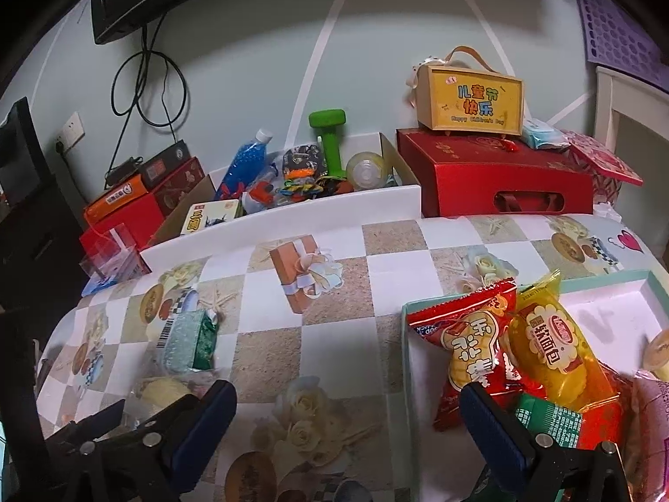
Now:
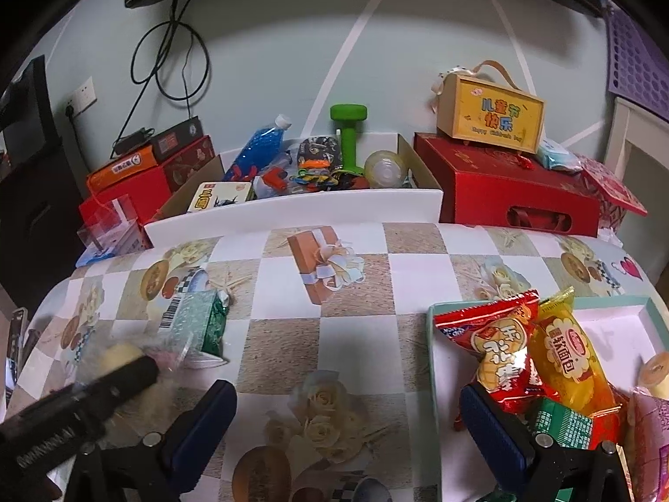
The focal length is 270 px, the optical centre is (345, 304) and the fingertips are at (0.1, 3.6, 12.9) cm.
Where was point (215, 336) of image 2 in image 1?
[206, 352]
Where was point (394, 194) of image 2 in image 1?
[371, 196]
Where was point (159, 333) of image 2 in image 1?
[156, 353]
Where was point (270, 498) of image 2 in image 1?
[258, 501]
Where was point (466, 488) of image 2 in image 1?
[446, 490]
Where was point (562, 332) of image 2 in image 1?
[544, 320]
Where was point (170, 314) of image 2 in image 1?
[165, 335]
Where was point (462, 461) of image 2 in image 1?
[443, 463]
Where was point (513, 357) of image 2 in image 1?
[483, 353]
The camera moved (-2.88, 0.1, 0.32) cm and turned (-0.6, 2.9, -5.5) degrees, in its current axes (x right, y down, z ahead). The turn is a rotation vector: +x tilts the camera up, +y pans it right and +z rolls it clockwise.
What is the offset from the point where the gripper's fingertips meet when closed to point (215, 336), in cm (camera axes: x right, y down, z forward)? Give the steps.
Match in image 1: (206, 352)
Lens distortion: too large to triangulate
Depth by eye ≈ 19.6 cm
Right of the camera ≈ -10.3 cm
Down from the camera ≈ 2.5 cm
From the fingertips = (right, down, depth) - fingertips = (-10.3, 2.5, 19.6) - (0.1, 3.6, 12.9) = (-10.4, -1.1, 6.7) cm
Between the fingers? no
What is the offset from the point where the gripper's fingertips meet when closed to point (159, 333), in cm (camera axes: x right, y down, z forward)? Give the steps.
Match in image 1: (156, 353)
Lens distortion: too large to triangulate
Depth by eye ≈ 18.0 cm
Right of the camera ≈ -15.1 cm
Down from the camera ≈ 2.4 cm
From the fingertips = (right, down, depth) - fingertips = (-15.1, 2.4, 18.0) - (0.1, 3.6, 12.9) = (-15.2, -1.2, 5.1) cm
Between the fingers? no
